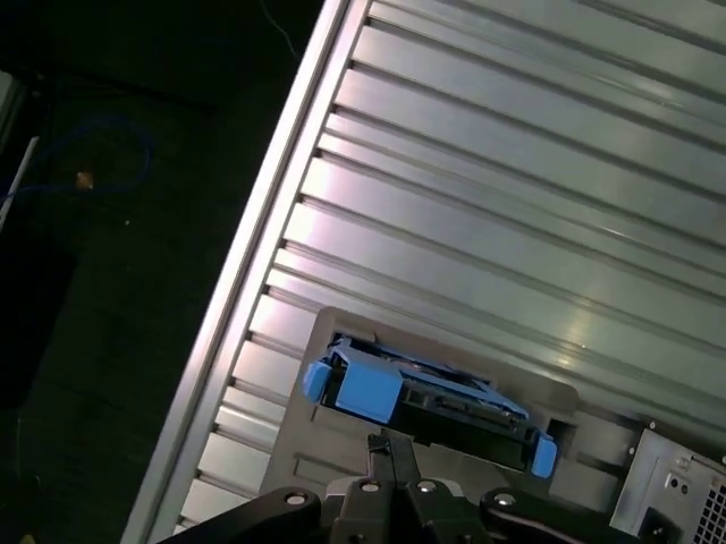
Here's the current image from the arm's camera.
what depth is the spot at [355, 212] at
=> 14.4 inches
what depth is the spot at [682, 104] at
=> 14.4 inches
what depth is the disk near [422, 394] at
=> 8.2 inches
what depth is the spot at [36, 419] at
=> 45.5 inches
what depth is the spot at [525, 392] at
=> 14.0 inches
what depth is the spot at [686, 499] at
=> 12.1 inches
